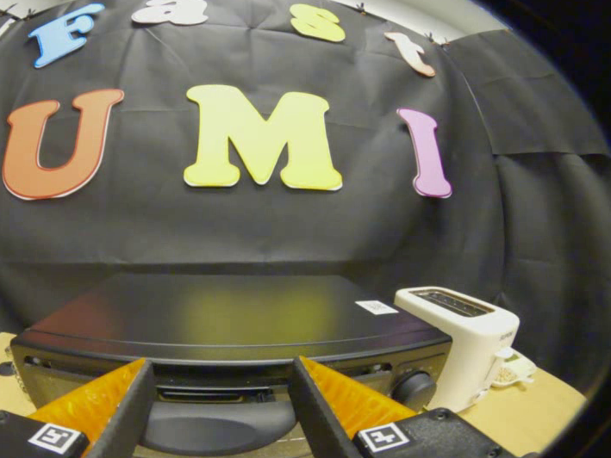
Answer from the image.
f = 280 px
A string stretched from point <17, 125> to point <121, 376> would measure 743 mm.
Straight-line distance, point <140, 359> to point <419, 252>: 702 mm.
In the real scene, point <221, 186> and point <150, 345> are separated by 441 mm, point to point.
The camera depth at point <121, 376> is 91 mm.
Point <150, 345> appears at a camera distance of 132 mm.
The z-distance from the camera to point <221, 186> is 529 mm.
Point <419, 252> lies at roughly 700 mm from the camera.
